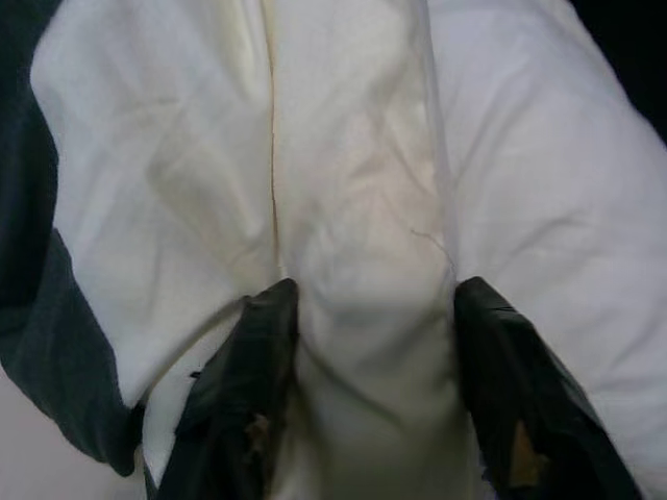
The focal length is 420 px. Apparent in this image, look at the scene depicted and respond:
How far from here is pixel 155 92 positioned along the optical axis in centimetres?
10.6

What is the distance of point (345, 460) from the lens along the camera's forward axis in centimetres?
8.6

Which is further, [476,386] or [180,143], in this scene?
[180,143]

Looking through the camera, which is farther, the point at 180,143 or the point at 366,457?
the point at 180,143

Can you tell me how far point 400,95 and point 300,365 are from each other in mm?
66

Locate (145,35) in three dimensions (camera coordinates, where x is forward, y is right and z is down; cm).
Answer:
(10.7, -4.8, -5.3)

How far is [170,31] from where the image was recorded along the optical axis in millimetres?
107

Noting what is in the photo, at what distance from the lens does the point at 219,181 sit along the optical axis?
107mm

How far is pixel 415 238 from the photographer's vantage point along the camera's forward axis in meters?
0.090

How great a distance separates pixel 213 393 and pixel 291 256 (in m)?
0.042

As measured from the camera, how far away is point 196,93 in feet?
0.352

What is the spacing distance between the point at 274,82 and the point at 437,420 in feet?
0.285

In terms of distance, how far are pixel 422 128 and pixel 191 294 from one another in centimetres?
6.7

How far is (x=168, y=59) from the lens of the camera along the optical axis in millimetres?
107

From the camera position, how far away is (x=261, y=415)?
0.069 metres

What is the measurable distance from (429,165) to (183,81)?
65mm

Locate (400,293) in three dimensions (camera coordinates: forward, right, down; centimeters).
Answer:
(8.4, 1.3, 0.9)

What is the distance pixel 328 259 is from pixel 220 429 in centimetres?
4.2

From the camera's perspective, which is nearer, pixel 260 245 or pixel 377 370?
pixel 377 370

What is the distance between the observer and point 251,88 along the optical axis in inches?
4.20

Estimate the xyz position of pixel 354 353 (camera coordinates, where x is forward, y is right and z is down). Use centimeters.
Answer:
(8.6, 0.4, 2.2)
